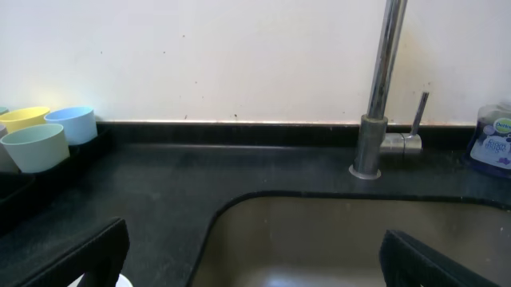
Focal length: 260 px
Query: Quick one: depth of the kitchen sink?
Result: Roughly 31.2 centimetres
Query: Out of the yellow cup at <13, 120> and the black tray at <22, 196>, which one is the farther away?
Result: The yellow cup
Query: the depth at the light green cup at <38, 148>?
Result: Roughly 37.1 centimetres
